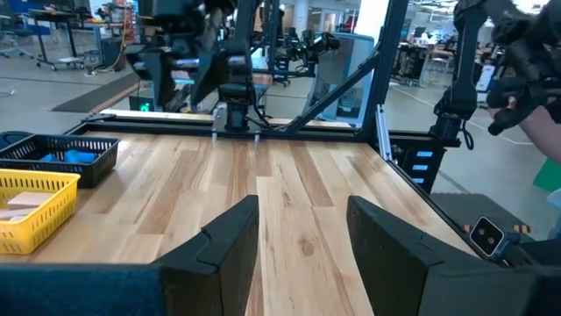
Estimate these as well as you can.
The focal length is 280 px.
- point-to-point distance point (125, 146)–point (373, 137) (inches): 24.5
- point (17, 19) vs point (341, 183) farther: point (17, 19)
- viewer distance to point (31, 229) (inches): 13.0
- nearer item, point (125, 146) vs point (373, 137): point (125, 146)
- point (56, 24) distance to camera (inches): 159.6
